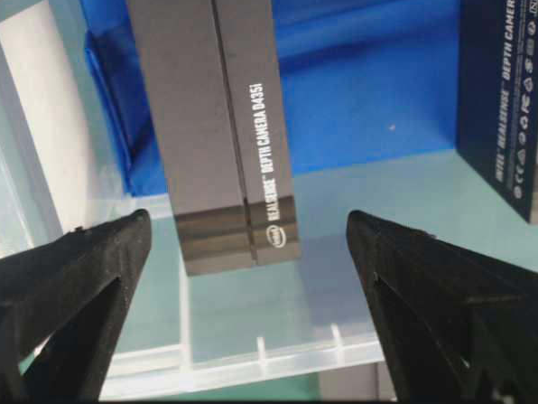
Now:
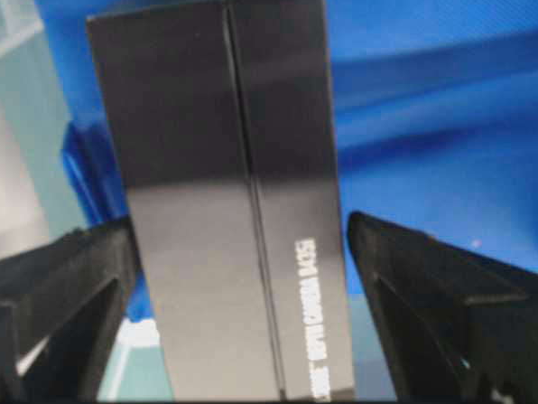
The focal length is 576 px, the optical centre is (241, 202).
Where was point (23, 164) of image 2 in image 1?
[62, 48]
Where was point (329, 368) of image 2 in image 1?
[276, 179]
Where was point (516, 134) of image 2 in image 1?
[419, 43]
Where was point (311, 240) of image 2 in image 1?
[261, 84]
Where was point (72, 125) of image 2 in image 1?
[90, 32]
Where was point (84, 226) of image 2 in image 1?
[99, 109]
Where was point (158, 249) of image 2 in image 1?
[161, 91]
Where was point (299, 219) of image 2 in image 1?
[252, 68]
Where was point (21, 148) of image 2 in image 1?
[60, 37]
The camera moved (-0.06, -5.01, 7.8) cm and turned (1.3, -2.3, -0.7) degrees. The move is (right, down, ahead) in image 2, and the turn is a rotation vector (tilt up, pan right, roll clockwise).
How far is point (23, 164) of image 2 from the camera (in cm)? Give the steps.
Same point in image 1: (62, 48)
Lens distortion: small
With the camera's turn undone = (62, 48) rotated by (-1.3, 2.3, 0.7) degrees = (90, 62)
Parallax in y = 62 − 164 = -102 px
Pixels from centre = 62 − 202 = -140 px
Depth = (focal length × move down − pixels from centre × move ahead) ÷ parallax = (576 × (-5.01) − (-140) × 7.8) ÷ (-102) = (-2885.76 − (-1092)) ÷ (-102) = -1793.76 ÷ (-102) = 17.6 cm
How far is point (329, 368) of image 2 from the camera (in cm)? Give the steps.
Same point in image 1: (276, 179)
Lens distortion: small
With the camera's turn undone = (276, 179) rotated by (-1.3, 2.3, 0.7) degrees = (299, 193)
Parallax in y = 193 − 368 = -175 px
Pixels from centre = 193 − 202 = -9 px
Depth = (focal length × move down − pixels from centre × move ahead) ÷ parallax = (576 × (-5.01) − (-9) × 7.8) ÷ (-175) = (-2885.76 − (-70.2)) ÷ (-175) = -2815.56 ÷ (-175) = 16.1 cm
